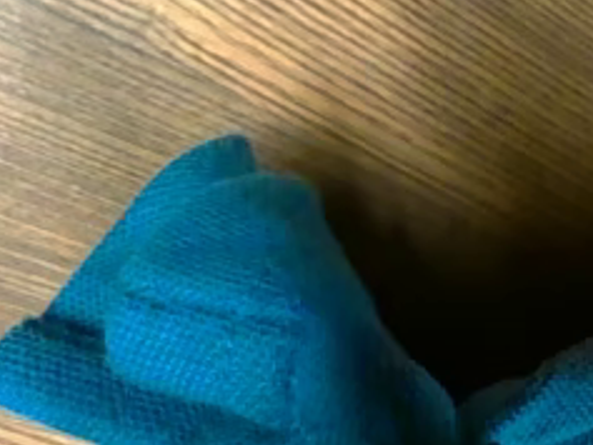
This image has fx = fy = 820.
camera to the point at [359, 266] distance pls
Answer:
approx. 23.1 cm
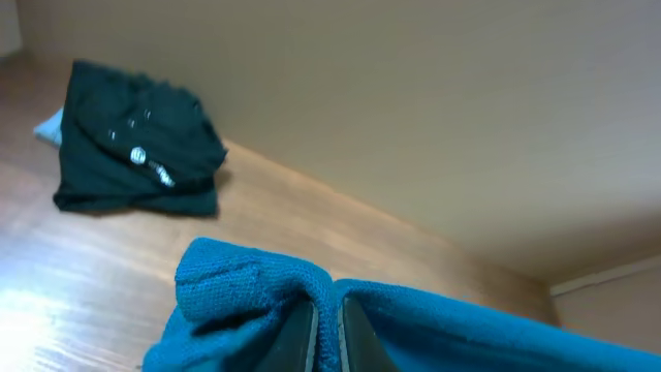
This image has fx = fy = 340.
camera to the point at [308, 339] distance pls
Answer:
approx. 6.6 cm
